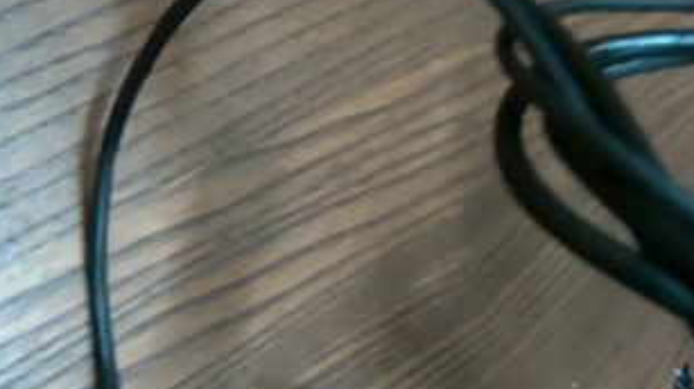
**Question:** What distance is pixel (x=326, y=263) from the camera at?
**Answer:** 24 centimeters

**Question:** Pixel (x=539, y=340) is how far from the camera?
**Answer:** 30 centimeters

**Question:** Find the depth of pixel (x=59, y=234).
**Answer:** 20 centimeters

